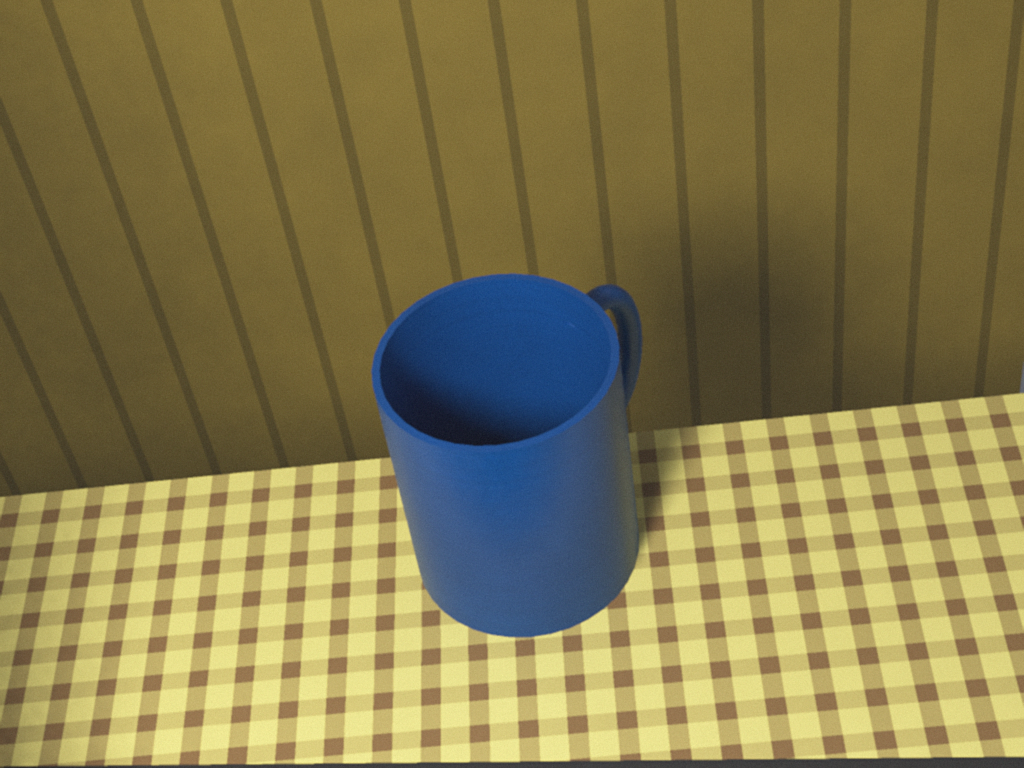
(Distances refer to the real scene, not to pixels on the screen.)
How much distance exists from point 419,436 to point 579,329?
0.290 ft

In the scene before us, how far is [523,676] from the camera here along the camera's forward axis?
0.684 metres

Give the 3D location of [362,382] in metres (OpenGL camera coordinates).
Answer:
(-0.101, 0.001, -1.198)

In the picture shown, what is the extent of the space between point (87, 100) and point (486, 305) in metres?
0.431

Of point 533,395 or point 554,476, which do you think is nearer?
point 554,476

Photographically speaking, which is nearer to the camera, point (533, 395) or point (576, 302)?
point (576, 302)

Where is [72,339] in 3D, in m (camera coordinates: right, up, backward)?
(-0.288, 0.029, -1.161)

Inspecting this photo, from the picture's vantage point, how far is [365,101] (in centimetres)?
103.0

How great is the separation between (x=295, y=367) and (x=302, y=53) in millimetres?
254

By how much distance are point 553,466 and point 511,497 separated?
0.064ft

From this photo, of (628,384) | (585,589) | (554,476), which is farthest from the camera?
(628,384)

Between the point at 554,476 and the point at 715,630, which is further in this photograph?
the point at 715,630

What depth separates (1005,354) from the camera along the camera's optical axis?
1197 mm

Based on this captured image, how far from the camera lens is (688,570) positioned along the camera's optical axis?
2.328 feet

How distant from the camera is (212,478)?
77.5 centimetres

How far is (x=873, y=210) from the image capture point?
3.615 ft

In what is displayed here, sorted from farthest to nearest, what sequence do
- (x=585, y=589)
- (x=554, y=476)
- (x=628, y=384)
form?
(x=628, y=384) > (x=585, y=589) > (x=554, y=476)

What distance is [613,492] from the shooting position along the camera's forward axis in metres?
0.666

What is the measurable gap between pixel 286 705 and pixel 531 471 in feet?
0.478

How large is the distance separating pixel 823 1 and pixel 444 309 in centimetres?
41.1

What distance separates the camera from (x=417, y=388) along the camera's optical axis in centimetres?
69.5

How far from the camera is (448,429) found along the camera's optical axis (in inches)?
28.51

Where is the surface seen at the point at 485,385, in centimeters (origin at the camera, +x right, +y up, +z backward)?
(-1.1, -0.1, -71.8)
